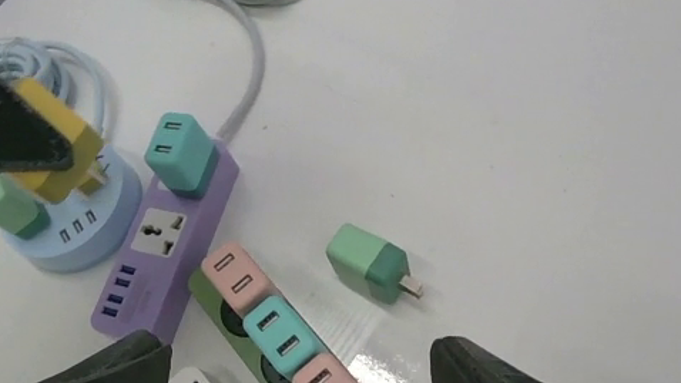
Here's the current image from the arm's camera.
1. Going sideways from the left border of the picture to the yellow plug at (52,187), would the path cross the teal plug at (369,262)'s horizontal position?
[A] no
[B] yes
[A]
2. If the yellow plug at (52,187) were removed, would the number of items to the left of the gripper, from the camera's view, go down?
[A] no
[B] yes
[B]
